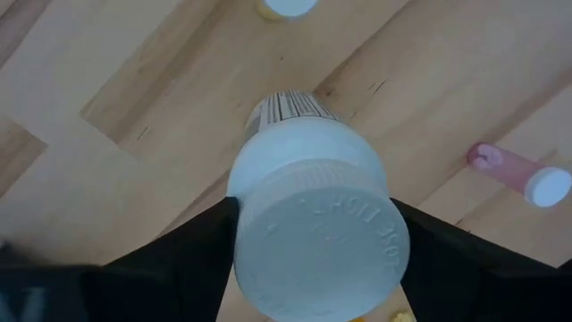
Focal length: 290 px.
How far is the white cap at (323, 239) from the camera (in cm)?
8.0
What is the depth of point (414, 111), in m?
0.214
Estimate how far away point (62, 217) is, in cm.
20.3
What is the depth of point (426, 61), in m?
0.201
